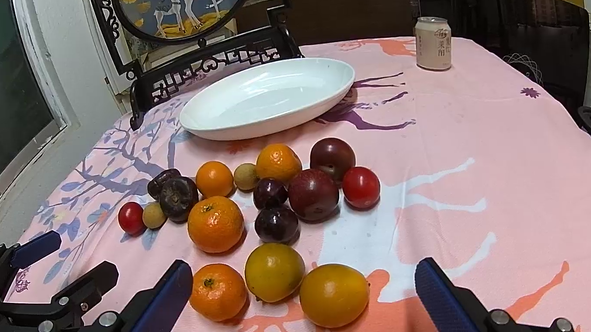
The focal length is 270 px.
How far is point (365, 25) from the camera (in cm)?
102.3
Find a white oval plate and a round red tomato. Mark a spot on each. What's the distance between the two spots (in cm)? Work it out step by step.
White oval plate: at (268, 98), depth: about 39.5 cm
Round red tomato: at (360, 184), depth: about 19.4 cm
Difference across the image: about 16.5 cm
Depth difference = 39.5 - 19.4 = 20.1 cm
Distance = sqrt(difference across the image^2 + depth difference^2) = sqrt(16.5^2 + 20.1^2) = 26.0 cm
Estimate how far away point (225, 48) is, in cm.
49.9
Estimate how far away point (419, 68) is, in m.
0.40
